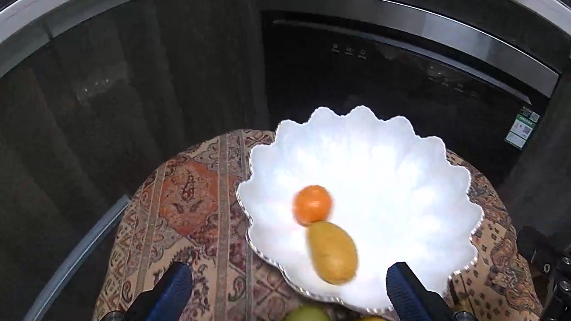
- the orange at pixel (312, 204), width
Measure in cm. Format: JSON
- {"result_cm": 4.6}
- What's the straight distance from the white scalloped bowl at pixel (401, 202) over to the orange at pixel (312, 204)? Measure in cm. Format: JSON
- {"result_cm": 13.1}
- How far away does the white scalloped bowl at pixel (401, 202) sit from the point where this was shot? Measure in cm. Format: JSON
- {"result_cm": 32.8}
